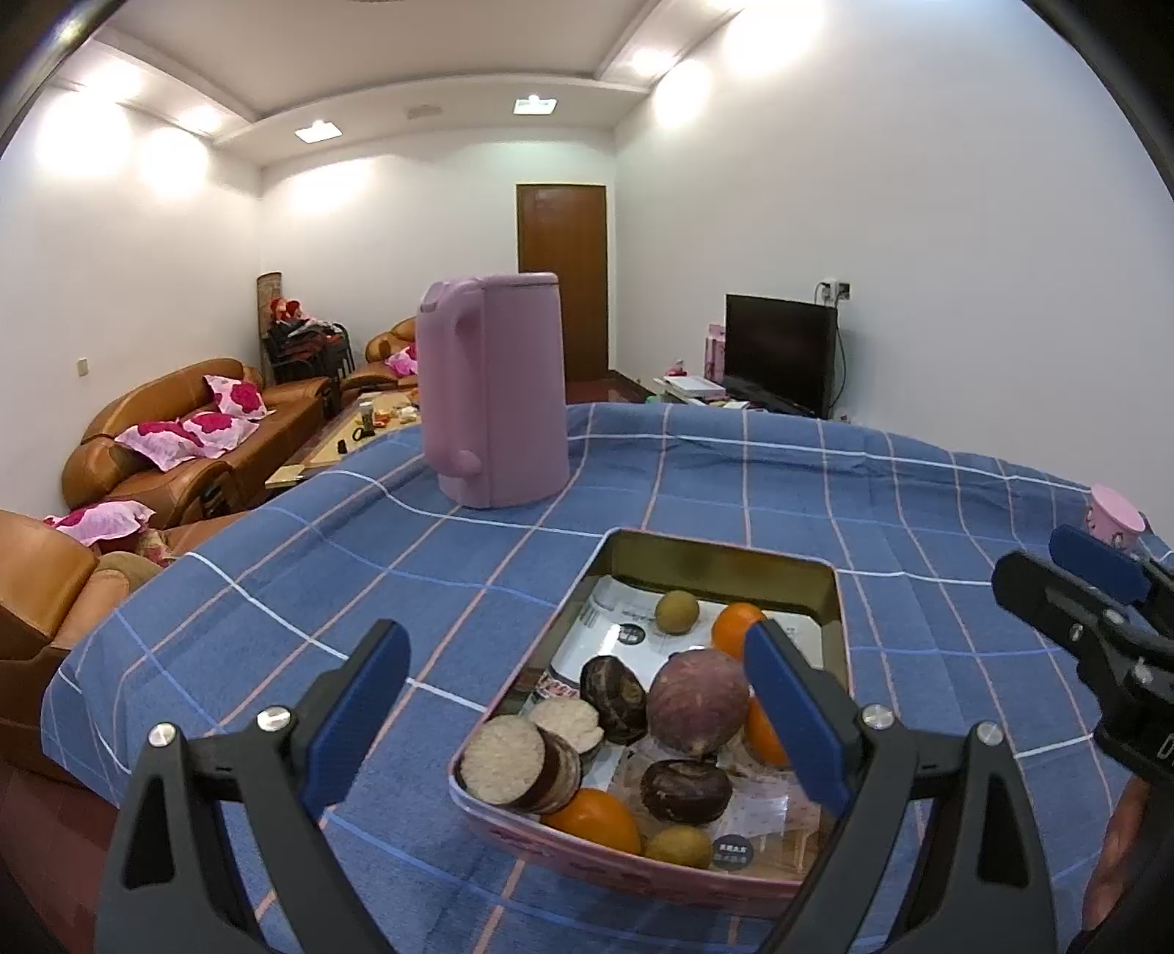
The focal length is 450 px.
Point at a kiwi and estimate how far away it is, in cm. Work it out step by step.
Pixel: (679, 607)
Edge pixels: (669, 634), (684, 591)
Apparent size = sqrt((684 - 669)^2 + (634 - 591)^2) = 46 px
Physical size ≈ 2.7 cm
Distance from the camera = focal length * physical size / apparent size = 450 * 2.7 / 46 = 26.4 cm
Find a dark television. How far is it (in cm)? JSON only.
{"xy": [780, 346], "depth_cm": 169.4}
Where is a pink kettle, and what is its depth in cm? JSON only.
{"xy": [486, 336], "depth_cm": 35.5}
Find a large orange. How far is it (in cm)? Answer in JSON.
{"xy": [596, 816], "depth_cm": 13.3}
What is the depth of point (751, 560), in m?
0.266
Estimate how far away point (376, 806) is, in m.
0.153
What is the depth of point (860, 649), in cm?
23.4
